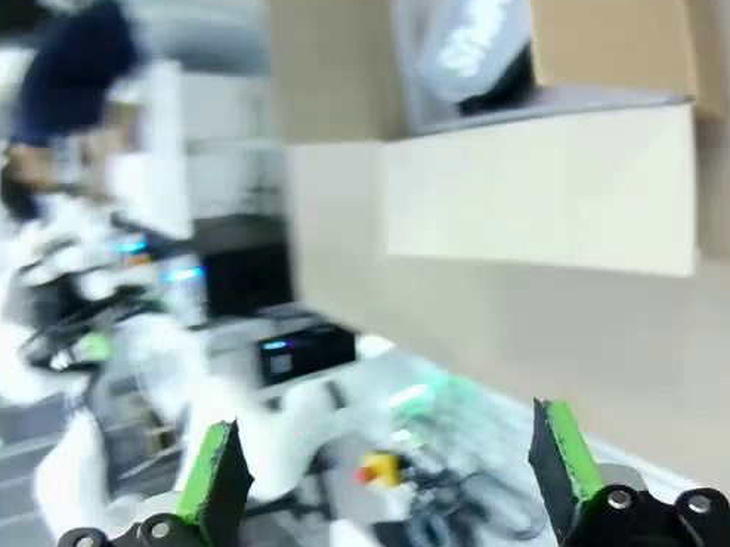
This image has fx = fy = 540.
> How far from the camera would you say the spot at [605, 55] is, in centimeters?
34.0 centimeters
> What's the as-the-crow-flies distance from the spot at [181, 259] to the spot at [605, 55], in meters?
1.689 meters
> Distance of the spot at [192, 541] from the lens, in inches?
3.6 inches
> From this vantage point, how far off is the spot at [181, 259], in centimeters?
181.5 centimeters
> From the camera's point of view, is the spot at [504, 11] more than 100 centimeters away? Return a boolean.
false
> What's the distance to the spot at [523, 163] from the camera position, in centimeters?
44.5 centimeters
